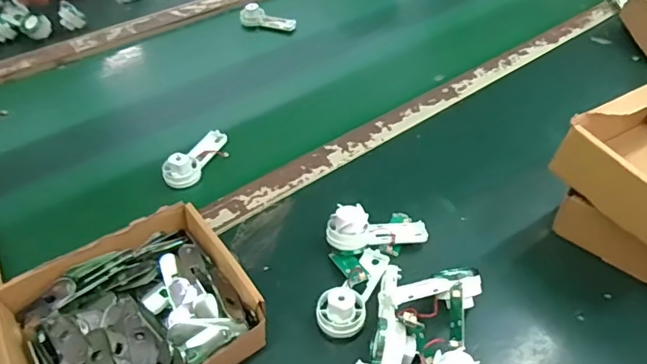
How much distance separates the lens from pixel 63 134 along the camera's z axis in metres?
0.615

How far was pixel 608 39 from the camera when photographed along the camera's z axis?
2.449ft

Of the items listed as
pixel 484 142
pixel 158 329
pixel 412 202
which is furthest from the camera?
pixel 484 142

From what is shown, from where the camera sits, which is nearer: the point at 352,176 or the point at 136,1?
the point at 352,176

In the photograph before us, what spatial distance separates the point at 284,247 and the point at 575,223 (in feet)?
0.897

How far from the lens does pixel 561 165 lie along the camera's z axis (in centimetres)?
44.0

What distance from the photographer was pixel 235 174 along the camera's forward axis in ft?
1.919

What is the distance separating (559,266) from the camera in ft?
1.520

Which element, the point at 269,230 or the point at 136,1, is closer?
the point at 269,230

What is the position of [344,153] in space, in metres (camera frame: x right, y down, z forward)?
(0.025, -0.032, 0.578)

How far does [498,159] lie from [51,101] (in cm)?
57.6

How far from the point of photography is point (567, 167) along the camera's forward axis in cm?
43.4

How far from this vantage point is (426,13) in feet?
3.052

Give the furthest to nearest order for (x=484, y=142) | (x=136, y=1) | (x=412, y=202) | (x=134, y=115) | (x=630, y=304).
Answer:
(x=136, y=1)
(x=134, y=115)
(x=484, y=142)
(x=412, y=202)
(x=630, y=304)

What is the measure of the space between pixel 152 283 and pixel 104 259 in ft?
0.171

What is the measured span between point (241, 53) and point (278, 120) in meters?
0.183

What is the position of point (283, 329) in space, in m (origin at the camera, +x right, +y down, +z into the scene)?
(-0.034, 0.124, 0.424)

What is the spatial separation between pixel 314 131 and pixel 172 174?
8.93 inches

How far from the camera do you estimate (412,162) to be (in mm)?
565

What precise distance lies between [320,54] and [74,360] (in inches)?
22.97

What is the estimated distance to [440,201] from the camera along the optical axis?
1.711 ft

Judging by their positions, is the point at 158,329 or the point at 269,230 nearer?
the point at 158,329

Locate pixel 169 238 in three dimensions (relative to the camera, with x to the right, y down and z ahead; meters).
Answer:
(-0.141, 0.051, 0.462)
